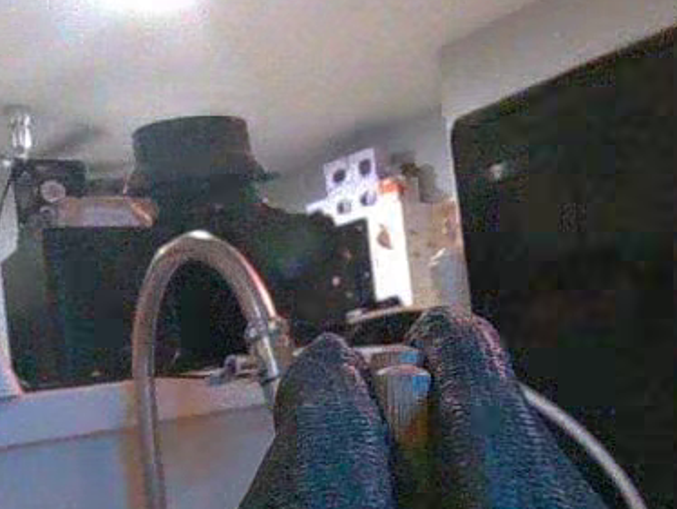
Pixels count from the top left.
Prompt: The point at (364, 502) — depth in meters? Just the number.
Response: 0.064

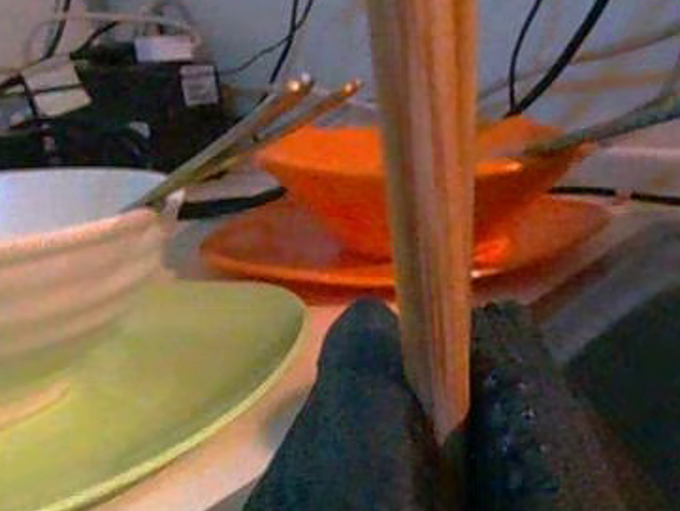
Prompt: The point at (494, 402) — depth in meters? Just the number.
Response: 0.072

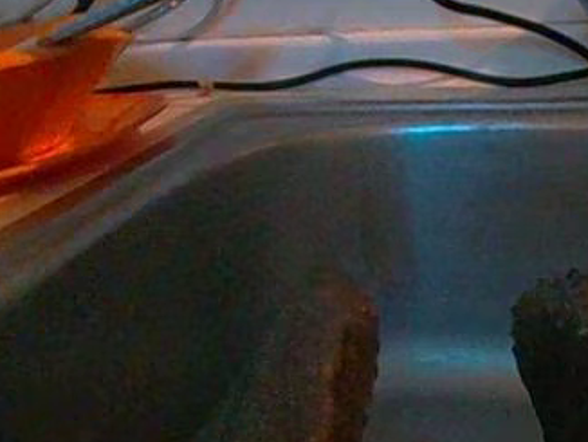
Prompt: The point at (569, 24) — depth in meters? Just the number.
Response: 0.442

